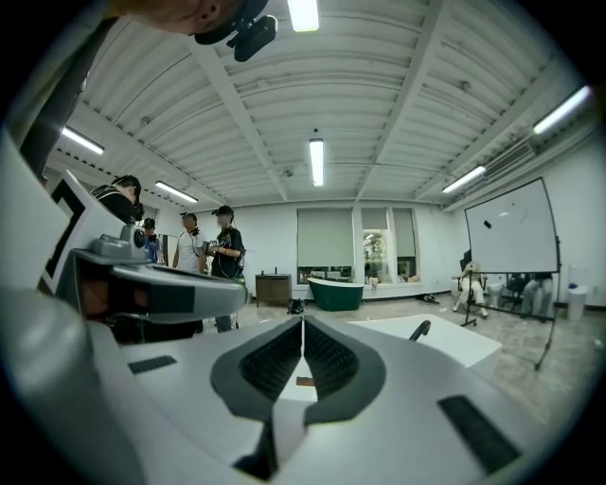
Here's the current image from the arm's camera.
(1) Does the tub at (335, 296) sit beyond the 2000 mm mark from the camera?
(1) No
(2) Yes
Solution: 2
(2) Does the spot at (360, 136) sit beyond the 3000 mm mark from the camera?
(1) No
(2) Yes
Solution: 1
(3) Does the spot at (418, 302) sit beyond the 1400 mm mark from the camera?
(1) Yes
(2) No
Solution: 1
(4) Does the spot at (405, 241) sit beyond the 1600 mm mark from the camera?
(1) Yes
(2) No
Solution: 1
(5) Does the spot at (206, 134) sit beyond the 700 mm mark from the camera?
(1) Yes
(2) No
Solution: 1
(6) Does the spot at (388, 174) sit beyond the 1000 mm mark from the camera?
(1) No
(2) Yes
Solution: 2
